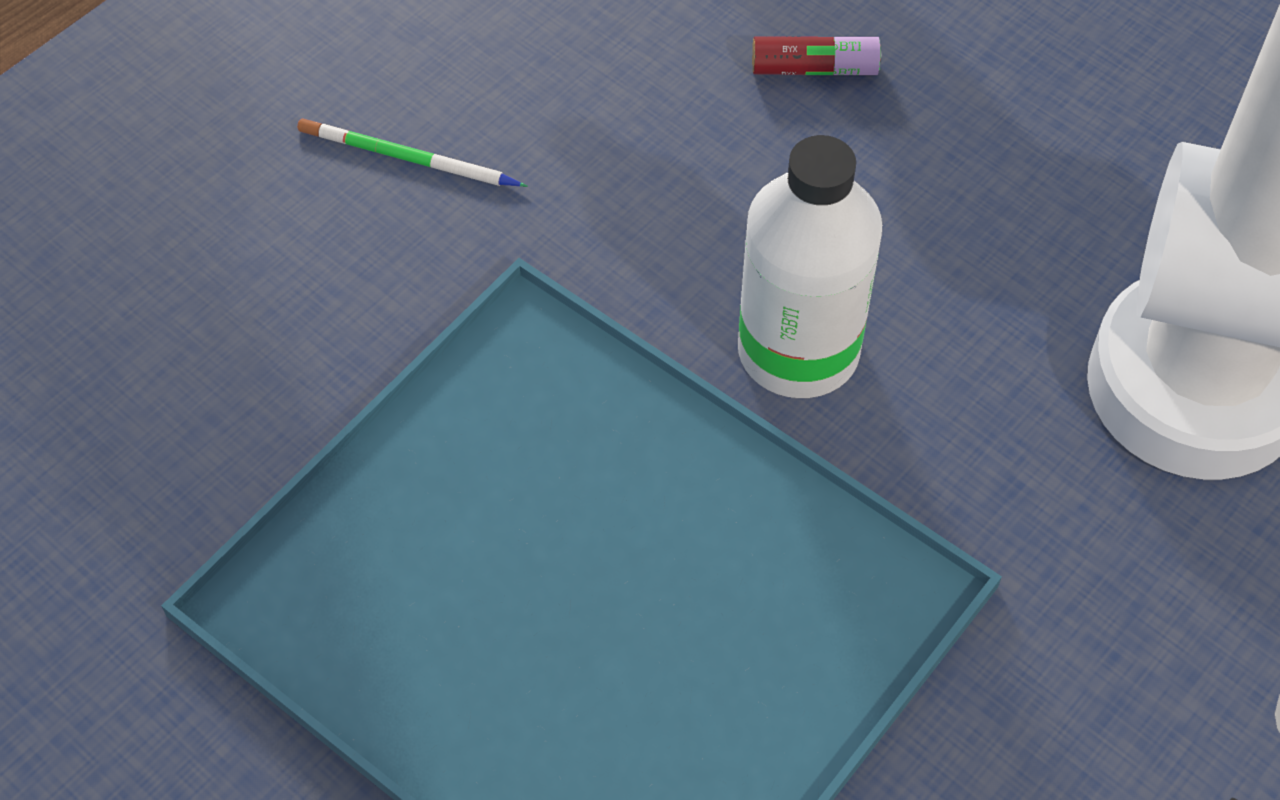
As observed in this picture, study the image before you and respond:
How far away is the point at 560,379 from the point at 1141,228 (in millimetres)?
322

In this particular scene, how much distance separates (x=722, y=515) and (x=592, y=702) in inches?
4.52

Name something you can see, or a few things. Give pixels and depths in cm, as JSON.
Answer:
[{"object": "pen", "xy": [406, 153], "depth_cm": 104.0}, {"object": "tray", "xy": [580, 579], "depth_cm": 90.7}]

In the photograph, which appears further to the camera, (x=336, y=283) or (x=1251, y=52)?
(x=1251, y=52)

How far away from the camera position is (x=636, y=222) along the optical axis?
102.4 centimetres

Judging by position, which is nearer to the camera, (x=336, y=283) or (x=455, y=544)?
(x=455, y=544)

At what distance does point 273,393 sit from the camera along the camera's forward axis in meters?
0.966

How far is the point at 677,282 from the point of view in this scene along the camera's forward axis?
100.3 cm

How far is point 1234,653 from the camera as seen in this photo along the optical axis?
2.922 feet

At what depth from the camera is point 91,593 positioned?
0.907m

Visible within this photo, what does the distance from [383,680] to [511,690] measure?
0.194 feet

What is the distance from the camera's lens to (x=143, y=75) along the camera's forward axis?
1078 mm

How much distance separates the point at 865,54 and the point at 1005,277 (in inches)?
6.08

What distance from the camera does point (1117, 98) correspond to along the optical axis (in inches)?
42.12

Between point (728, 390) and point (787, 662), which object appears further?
point (728, 390)

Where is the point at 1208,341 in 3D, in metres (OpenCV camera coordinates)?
(0.262, -0.027, 0.883)

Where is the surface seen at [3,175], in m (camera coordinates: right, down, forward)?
(-0.345, -0.122, 1.040)

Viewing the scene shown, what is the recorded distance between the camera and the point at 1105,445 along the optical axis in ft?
3.117
